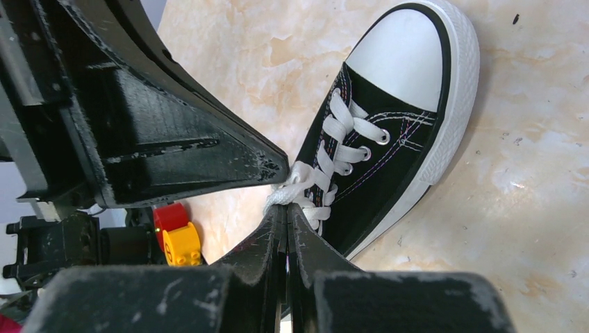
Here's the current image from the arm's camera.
Is the point at [28, 97] nearer the camera than the point at [553, 309] is?
A: No
B: Yes
B
Please give distance of the point at [208, 114] from the point at [23, 250].
A: 0.205m
B: 0.083m
C: 0.130m
D: 0.322m
D
The point at [415, 71] further away than the point at [192, 32]?
A: No
B: Yes
A
The point at [153, 95] closer than the point at [23, 250]?
A: Yes
B: No
A
Check whether the distance from the camera to the point at [208, 114] exceeds 0.2m.
A: No
B: Yes
A
